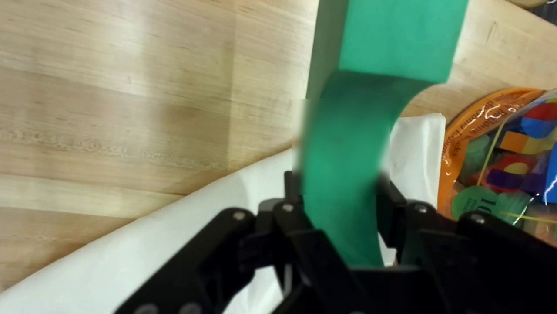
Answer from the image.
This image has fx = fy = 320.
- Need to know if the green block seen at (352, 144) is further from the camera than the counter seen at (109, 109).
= No.
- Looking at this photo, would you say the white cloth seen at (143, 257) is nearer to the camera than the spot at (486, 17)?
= Yes.
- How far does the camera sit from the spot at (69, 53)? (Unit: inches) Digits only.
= 9.2
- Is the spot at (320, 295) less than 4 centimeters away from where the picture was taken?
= No.
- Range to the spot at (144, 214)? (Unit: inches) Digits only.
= 10.9
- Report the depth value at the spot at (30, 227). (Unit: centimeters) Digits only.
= 25.3
